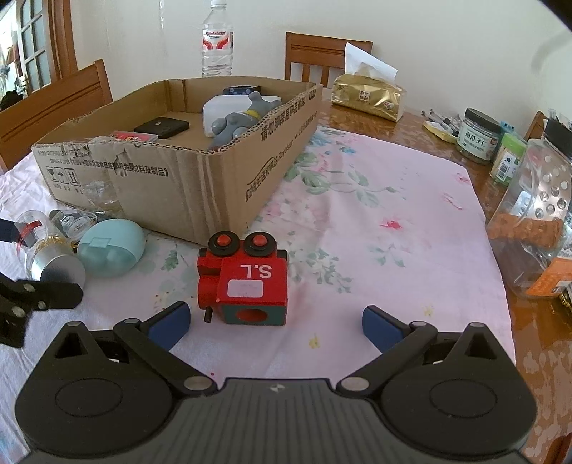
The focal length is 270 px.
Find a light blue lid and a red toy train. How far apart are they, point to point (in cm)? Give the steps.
Light blue lid: pixel (110, 248), depth ~ 15.5 cm
Red toy train: pixel (243, 281), depth ~ 13.4 cm
Difference across the image ~ 9.6 cm
Depth difference = 15.5 - 13.4 = 2.1 cm
Total distance = sqrt(difference across the image**2 + depth difference**2) = sqrt(9.6**2 + 2.1**2) = 9.8 cm
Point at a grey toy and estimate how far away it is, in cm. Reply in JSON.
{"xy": [227, 127], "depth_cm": 21.1}
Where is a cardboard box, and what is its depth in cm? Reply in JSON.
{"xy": [181, 189], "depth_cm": 14.5}
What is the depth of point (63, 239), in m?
0.15
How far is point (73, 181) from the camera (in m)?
0.18
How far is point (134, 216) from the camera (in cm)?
18.1
